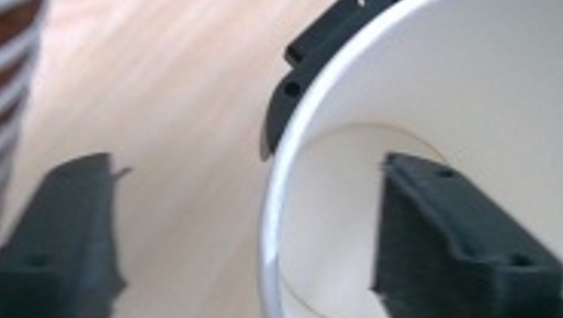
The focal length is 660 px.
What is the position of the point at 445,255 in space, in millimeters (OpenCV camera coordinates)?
(19, 12, 84)

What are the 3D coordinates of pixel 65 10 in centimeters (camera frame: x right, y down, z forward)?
(-11.7, -8.1, 34.7)

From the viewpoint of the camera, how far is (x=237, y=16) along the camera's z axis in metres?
0.418

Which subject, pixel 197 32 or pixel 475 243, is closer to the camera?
pixel 475 243

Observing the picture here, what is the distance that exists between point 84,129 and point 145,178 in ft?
0.120

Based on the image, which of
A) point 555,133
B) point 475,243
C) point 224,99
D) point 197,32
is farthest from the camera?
point 197,32

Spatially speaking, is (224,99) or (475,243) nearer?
(475,243)

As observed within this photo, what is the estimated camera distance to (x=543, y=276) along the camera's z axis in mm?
75

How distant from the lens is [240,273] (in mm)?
269

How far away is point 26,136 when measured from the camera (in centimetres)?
27.0

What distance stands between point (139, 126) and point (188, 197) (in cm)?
4.5

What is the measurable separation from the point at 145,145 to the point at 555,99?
191 mm

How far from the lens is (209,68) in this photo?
0.364 m

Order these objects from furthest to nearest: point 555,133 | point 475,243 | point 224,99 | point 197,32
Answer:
point 197,32 > point 224,99 > point 555,133 > point 475,243

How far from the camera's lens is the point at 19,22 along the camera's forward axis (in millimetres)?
125

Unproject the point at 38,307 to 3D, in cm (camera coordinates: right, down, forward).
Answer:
(-2.6, 1.6, 6.9)

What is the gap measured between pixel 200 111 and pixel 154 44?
55 millimetres

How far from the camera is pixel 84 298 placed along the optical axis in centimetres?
7.4

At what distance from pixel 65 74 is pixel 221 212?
103 millimetres

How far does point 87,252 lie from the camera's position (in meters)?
0.076

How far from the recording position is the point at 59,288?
2.71 inches

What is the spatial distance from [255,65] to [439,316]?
1.010 feet
